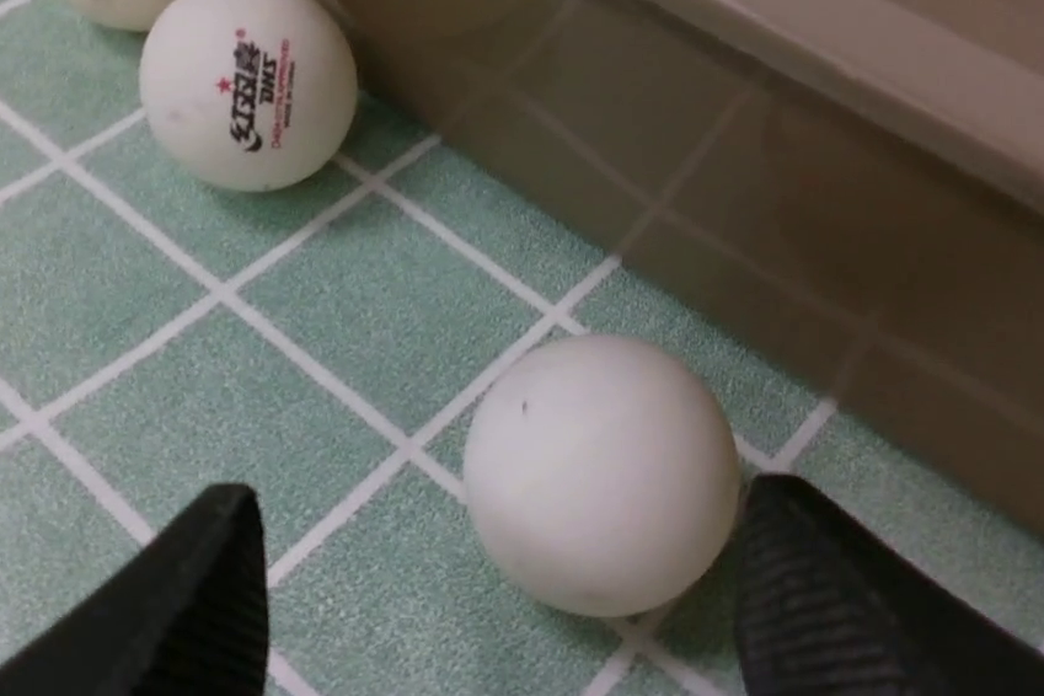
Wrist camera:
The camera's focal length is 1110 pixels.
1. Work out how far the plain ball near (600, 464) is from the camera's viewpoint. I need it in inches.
5.8 in.
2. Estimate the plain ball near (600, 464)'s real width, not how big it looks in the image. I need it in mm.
39 mm.
